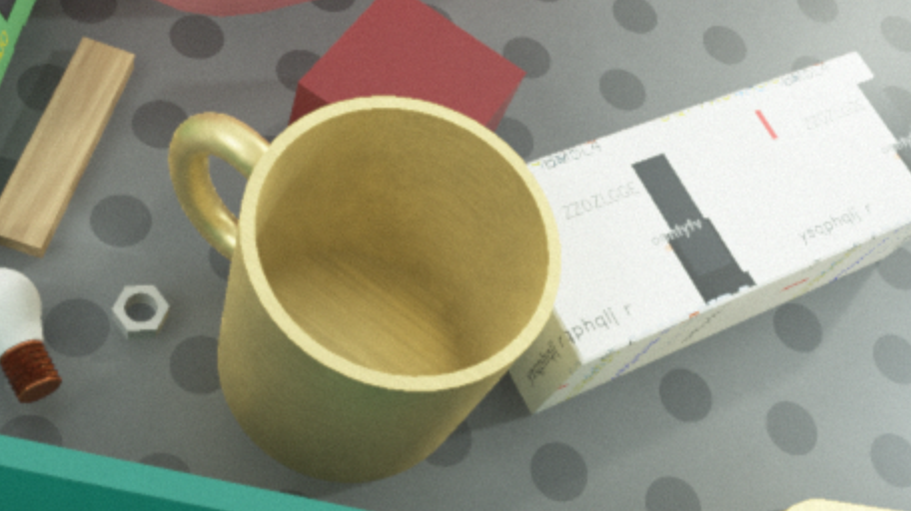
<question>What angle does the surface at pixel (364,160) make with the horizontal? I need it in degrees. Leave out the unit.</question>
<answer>89</answer>
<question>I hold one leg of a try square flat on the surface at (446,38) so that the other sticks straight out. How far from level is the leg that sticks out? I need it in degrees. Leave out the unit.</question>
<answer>90</answer>
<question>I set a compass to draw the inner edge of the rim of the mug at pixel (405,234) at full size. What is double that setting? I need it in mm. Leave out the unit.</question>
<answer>67</answer>
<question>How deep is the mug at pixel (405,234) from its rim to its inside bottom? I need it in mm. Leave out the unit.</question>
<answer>74</answer>
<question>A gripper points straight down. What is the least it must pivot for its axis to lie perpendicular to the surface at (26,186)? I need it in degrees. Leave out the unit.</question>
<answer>0</answer>
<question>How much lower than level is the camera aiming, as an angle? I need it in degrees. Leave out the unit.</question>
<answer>59</answer>
